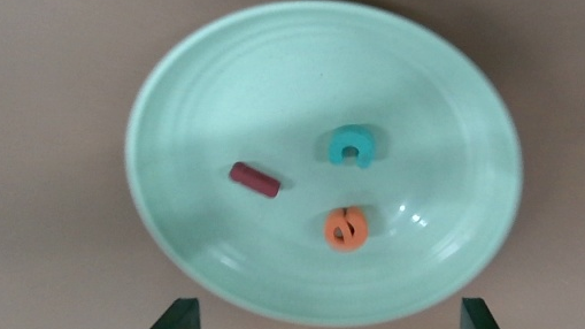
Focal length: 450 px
What lateral offset do the fingertips have to make up to be aligned with the green plate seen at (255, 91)? In centimeters, please. Count right as positive. -4.2
From the wrist camera's point of view, how high or low is the green plate relative to the gripper's aim? In centimeters, please. Count down as positive. -8.1
Along the direction of approach, how far does the green plate lie ahead of the tips? In centimeters, please. 6.7
